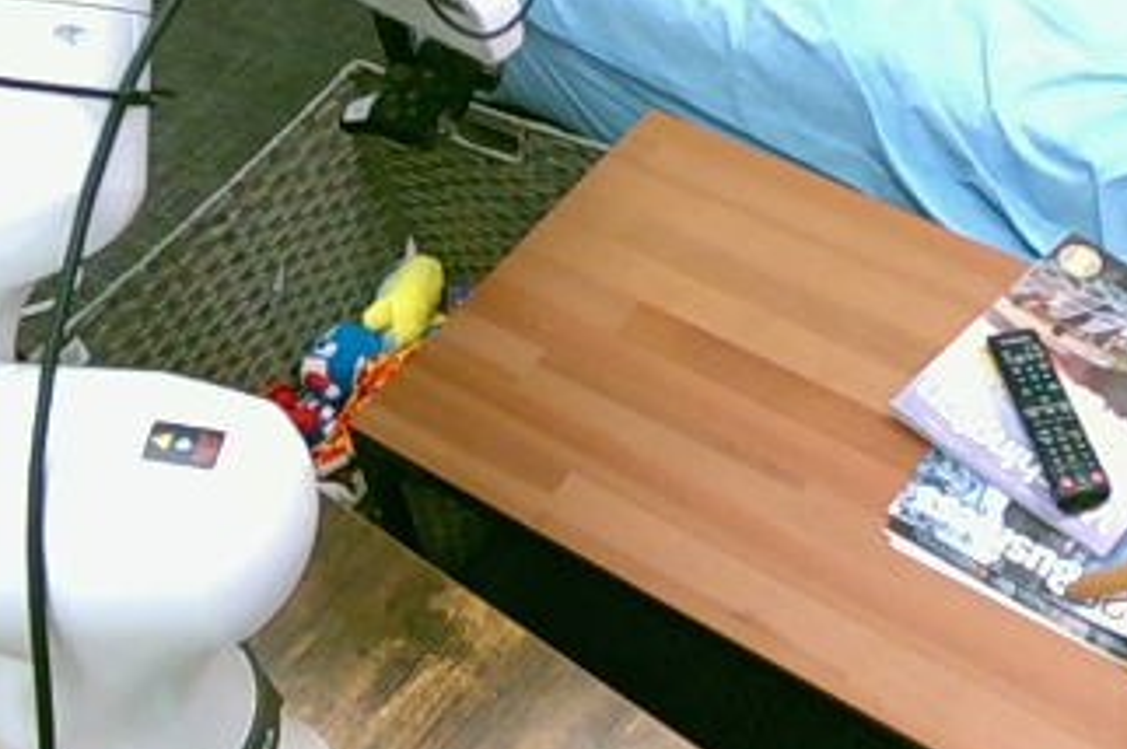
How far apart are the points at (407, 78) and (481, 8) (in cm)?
18.7
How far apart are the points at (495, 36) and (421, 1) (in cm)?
7.6
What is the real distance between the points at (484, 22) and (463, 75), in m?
0.114
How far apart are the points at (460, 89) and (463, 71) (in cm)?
2.0
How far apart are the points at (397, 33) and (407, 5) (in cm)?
6.1
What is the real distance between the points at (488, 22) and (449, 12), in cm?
4.4
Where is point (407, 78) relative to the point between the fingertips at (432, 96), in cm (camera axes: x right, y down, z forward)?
-2.2, -1.6, -0.1
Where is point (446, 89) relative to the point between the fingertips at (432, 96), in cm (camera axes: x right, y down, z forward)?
2.1, -0.2, -4.1
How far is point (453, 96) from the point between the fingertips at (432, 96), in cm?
4.8
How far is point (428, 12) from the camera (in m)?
1.189
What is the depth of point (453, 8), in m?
1.167
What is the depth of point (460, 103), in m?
1.277
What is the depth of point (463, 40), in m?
1.184
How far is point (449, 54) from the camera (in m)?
1.221
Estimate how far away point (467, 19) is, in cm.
116.4
